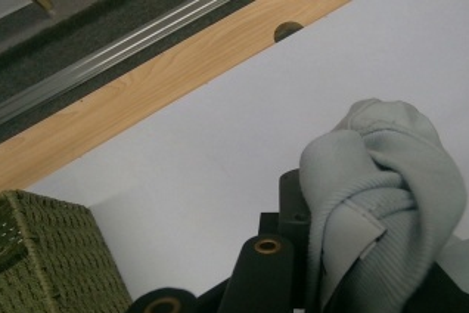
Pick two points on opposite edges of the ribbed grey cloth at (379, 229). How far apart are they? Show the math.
True size: about 3.7 cm
Endpoints: (302, 186), (432, 259)
Size in pixels = sqrt((432 - 302)^2 + (259 - 186)^2) = 149 px
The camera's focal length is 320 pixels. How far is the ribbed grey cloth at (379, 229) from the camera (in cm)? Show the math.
Distance = focal length * true size / size in pixels = 320 * 3.7 / 149 = 7.9 cm
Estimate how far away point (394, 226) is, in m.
0.070
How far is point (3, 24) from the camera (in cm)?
115.5
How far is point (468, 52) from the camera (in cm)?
42.9
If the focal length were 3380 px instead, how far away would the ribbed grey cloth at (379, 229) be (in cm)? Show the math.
Distance = focal length * true size / size in pixels = 3380 * 3.7 / 149 = 83.9 cm
